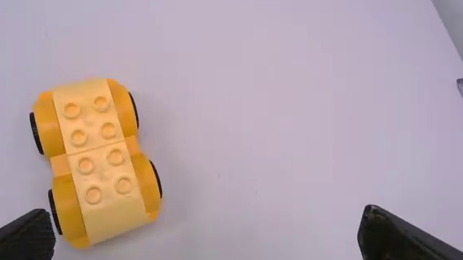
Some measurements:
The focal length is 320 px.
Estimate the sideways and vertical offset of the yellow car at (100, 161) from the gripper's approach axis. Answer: It's 2.2 inches to the left and 1.1 inches down in the gripper's frame.
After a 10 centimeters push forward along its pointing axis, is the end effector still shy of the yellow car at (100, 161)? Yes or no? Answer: no
